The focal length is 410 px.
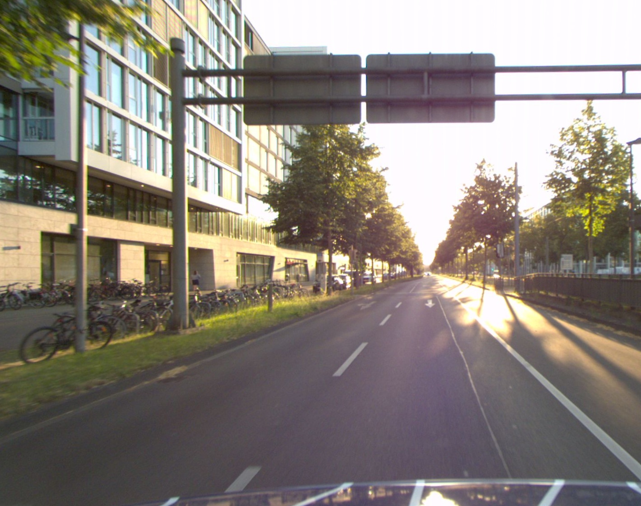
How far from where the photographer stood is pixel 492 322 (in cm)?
1205

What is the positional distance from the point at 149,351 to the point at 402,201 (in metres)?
36.5

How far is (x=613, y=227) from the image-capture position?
1242 inches

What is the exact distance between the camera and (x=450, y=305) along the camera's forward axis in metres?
18.2

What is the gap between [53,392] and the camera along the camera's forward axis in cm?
660

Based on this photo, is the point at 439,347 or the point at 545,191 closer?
the point at 439,347

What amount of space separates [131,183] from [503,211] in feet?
87.6

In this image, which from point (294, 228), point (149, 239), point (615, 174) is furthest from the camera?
point (149, 239)

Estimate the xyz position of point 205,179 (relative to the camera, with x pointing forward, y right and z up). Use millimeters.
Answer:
(34585, -8031, 5485)

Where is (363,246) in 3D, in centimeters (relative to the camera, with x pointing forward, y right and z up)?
(3870, 442, 58)

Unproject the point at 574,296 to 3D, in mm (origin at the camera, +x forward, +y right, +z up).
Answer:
(13009, 9120, -1515)

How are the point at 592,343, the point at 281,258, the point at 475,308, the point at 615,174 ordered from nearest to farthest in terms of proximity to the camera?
the point at 592,343 → the point at 615,174 → the point at 475,308 → the point at 281,258

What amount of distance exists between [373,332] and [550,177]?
27.6ft

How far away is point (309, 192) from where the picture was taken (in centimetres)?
2399

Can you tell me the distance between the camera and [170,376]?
7.78 meters

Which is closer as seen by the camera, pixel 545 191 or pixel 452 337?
pixel 452 337

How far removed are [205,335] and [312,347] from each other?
9.58ft

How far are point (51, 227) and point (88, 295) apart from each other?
377cm

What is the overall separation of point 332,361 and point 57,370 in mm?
4508

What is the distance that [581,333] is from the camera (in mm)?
9108

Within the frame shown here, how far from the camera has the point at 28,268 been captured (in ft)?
76.9

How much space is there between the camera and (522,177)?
3062 cm

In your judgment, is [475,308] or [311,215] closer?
[475,308]
